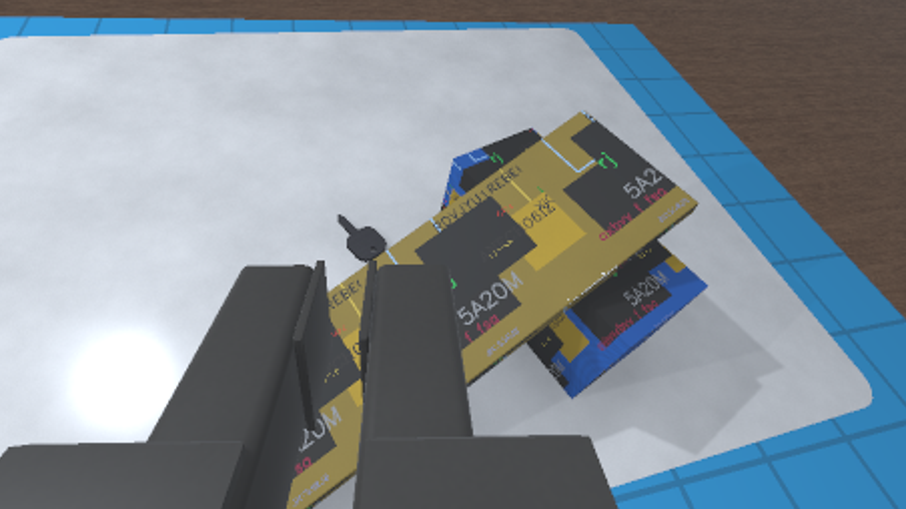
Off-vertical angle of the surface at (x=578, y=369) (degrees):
0
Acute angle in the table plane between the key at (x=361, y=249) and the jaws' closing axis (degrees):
48
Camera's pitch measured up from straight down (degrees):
36
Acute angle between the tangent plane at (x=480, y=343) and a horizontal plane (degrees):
22
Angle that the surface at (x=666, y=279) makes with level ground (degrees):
0
